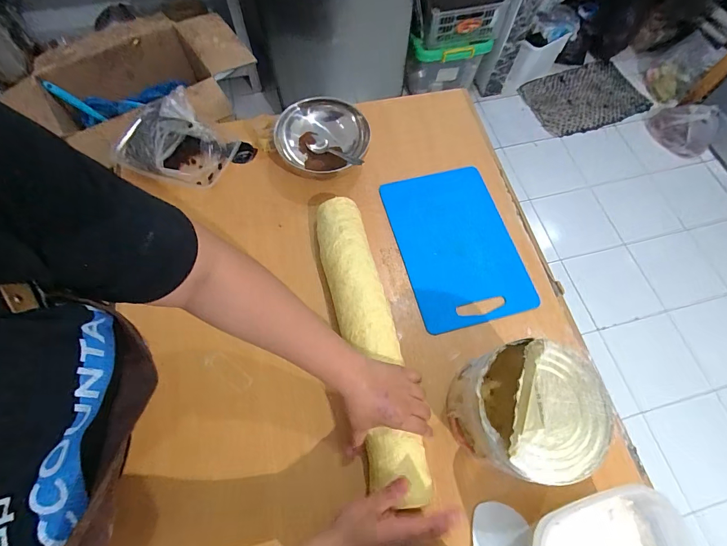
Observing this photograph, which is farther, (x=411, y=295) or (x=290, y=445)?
(x=411, y=295)

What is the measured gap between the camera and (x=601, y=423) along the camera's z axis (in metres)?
0.388

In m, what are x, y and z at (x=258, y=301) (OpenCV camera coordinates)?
(-0.110, 0.030, 0.373)

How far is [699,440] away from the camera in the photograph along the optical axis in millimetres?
1164

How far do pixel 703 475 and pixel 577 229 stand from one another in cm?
90.8

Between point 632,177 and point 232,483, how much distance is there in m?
1.877

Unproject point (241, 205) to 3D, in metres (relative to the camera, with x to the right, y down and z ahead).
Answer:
(-0.222, -0.123, 0.645)

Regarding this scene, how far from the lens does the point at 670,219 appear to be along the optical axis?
145.9 centimetres

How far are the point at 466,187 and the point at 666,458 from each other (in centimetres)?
118.5

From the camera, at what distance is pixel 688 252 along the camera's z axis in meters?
1.411

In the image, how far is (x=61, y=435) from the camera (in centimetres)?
23.6

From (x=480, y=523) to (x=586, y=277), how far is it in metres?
1.214

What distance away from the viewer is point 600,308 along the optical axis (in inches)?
52.35

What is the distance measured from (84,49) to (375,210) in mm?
794

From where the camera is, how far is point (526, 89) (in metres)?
1.778

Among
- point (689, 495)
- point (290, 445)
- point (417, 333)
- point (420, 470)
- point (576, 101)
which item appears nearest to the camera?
point (420, 470)

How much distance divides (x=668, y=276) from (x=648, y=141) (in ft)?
2.084

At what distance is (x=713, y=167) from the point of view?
4.976 ft

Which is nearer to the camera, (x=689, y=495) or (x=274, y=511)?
(x=274, y=511)

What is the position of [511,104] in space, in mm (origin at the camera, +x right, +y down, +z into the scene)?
(705, -804, 1688)

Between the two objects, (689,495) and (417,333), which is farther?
(689,495)

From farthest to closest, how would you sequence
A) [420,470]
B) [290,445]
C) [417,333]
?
[417,333], [290,445], [420,470]

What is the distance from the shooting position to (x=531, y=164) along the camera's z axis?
1.572 meters
